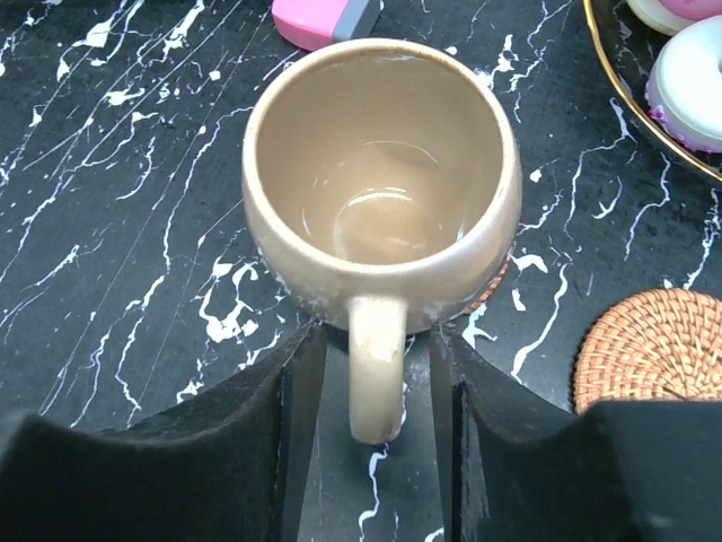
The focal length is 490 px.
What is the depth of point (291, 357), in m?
0.110
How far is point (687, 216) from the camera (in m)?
0.245
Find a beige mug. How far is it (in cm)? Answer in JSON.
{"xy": [384, 175], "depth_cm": 20.8}
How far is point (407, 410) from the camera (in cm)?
22.1
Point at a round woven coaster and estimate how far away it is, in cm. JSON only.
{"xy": [672, 347], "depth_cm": 22.1}
